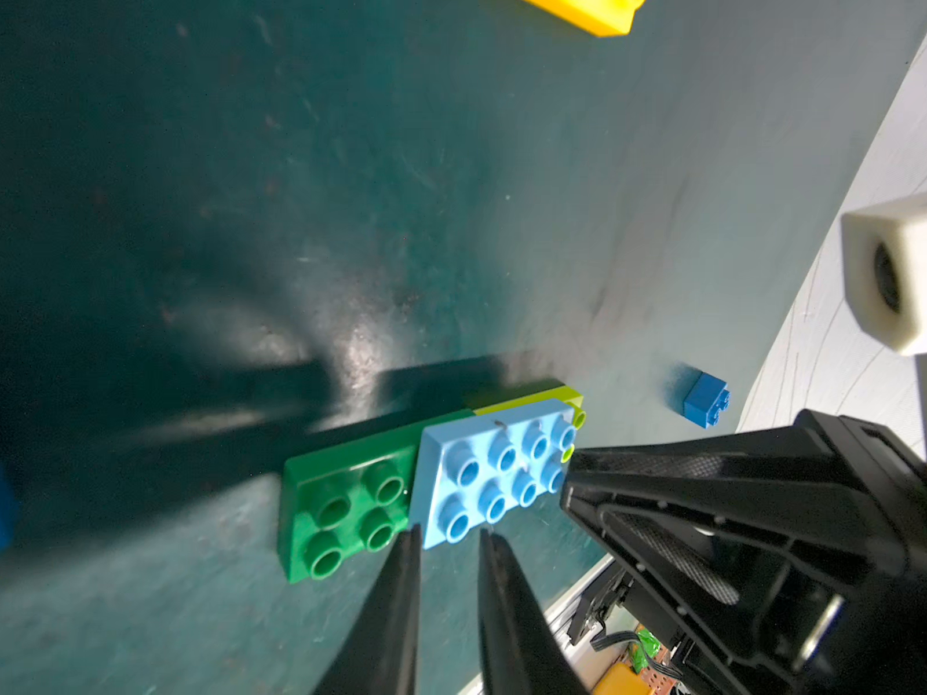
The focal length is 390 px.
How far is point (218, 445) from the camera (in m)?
0.08
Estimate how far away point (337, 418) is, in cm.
10.1
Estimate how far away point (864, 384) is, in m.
0.52
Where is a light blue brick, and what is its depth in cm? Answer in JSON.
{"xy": [488, 459], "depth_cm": 12.1}
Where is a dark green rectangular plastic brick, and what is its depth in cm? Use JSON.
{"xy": [345, 486], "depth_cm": 10.1}
